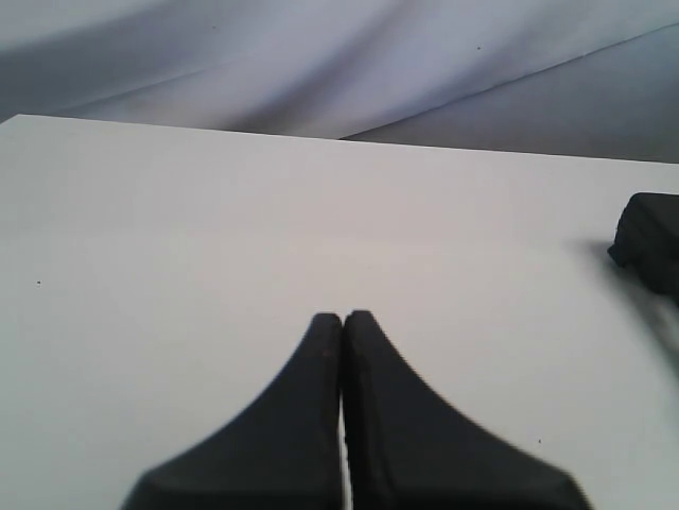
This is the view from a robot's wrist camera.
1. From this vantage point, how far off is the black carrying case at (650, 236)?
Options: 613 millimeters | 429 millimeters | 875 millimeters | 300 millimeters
429 millimeters
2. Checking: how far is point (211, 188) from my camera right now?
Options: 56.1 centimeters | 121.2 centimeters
56.1 centimeters
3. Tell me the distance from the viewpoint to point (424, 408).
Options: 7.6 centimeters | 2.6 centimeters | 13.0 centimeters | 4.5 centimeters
7.6 centimeters
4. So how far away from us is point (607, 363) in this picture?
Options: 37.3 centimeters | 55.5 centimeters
37.3 centimeters
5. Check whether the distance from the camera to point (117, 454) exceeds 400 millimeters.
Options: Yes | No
No
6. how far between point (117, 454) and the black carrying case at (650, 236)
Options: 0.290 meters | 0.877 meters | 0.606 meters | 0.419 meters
0.419 meters
